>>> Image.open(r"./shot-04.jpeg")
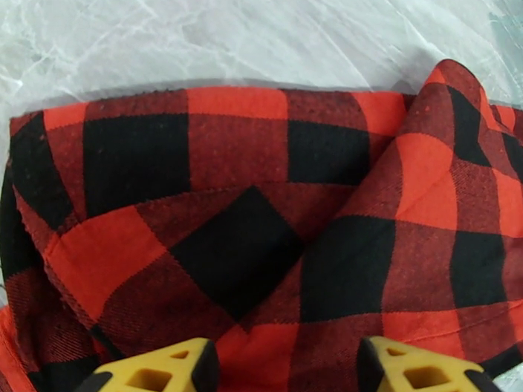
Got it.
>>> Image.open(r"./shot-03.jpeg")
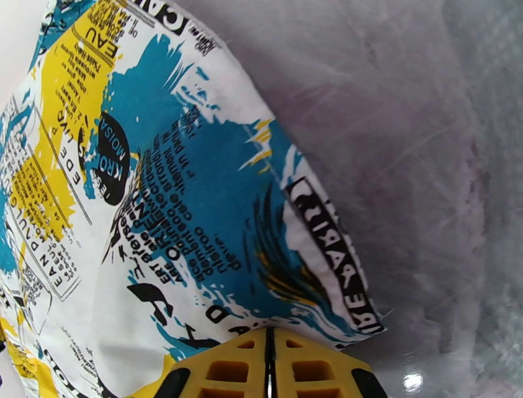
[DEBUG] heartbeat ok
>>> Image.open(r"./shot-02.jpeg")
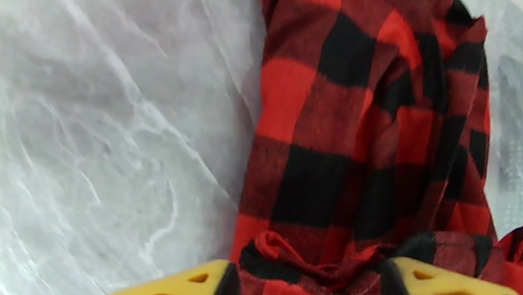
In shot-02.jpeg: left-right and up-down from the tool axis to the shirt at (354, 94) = 21 mm right / 5 mm up.
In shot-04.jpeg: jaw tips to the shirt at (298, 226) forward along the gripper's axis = 42 mm.
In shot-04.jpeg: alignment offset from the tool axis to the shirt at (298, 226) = 1 mm right / 20 mm up.
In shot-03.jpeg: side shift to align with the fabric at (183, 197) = 30 mm left.
